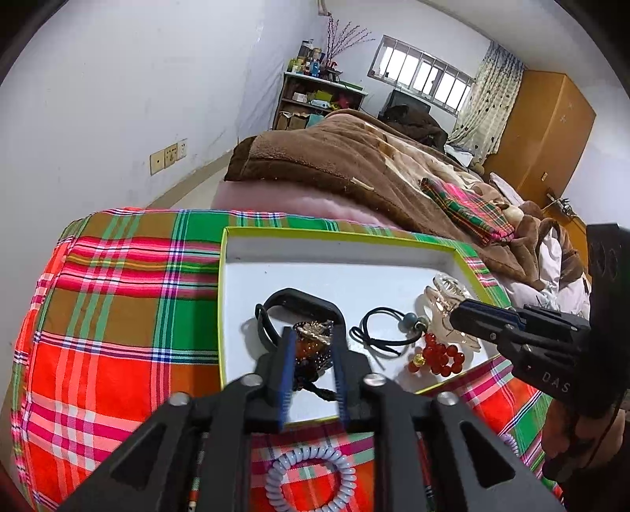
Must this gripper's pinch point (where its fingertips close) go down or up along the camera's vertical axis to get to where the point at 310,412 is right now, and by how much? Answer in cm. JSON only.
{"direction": "down", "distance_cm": 5.5}

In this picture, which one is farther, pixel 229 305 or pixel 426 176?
pixel 426 176

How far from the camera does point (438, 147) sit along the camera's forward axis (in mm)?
1833

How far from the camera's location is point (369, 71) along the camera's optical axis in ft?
5.66

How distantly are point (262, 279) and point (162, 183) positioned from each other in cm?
99.4

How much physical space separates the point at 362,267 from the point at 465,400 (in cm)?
17.1

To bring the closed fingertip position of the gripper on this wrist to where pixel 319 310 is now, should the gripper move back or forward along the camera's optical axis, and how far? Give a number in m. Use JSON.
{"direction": "forward", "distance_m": 0.045}

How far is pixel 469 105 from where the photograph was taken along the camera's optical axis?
1591 millimetres

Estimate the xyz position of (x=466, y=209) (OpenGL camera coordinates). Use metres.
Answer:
(0.454, 0.181, -0.590)

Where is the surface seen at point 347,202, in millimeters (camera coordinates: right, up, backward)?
(56, 106, -358)

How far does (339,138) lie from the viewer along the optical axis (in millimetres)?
491

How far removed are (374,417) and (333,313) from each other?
0.11 meters

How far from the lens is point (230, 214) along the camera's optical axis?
0.809ft

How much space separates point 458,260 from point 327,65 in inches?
93.86

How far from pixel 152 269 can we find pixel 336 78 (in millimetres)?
2220

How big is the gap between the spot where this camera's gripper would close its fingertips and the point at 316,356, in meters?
0.02

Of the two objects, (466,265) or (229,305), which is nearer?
(229,305)

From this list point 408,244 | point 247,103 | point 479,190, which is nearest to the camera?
point 408,244

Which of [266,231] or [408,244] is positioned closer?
[266,231]

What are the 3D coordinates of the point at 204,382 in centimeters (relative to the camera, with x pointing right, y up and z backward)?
(-6.7, -7.0, -13.1)

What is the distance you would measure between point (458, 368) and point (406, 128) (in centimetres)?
217.2

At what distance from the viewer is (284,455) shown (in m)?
0.11

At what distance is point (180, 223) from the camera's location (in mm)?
217

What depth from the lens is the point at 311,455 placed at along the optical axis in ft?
0.36

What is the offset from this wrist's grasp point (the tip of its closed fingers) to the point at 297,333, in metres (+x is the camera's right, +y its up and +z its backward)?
(-0.008, -0.002, -0.012)

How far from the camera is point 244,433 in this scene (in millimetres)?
55

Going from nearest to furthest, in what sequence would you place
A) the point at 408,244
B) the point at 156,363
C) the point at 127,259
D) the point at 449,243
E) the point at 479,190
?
the point at 156,363
the point at 127,259
the point at 408,244
the point at 449,243
the point at 479,190
